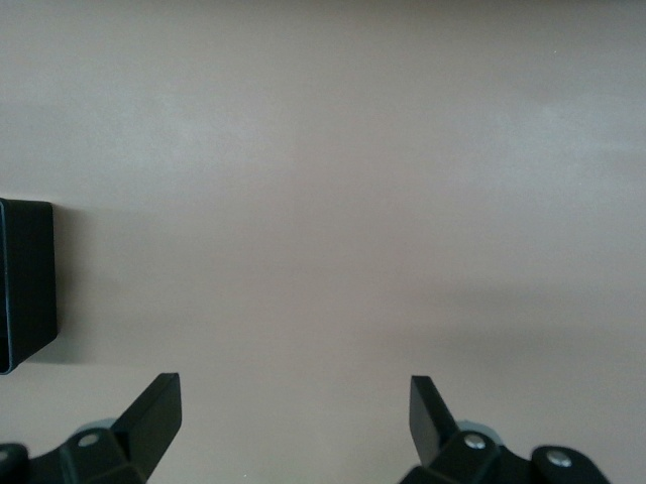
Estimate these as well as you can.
How much distance separates the camera from the spot at pixel <612, 263>? [inches] Round it. 23
what's the real distance the spot at pixel <612, 263> to the spot at pixel <354, 356>
[inches] Round it. 16
How far apart are the spot at pixel <556, 413> and the spot at pixel <31, 72> in real space, point to point? [inches] Round it. 38
closer one? the spot at pixel <578, 30> / the spot at pixel <184, 450> spot at pixel <578, 30>
For this image, determine the depth of the spot at pixel <31, 72>. [inches] Round it. 22
does the camera sit more than 60 inches from the spot at pixel <277, 444>
Return a boolean. False
Is the spot at pixel <556, 413> less than 10 inches away from where the picture was taken? Return a boolean. False
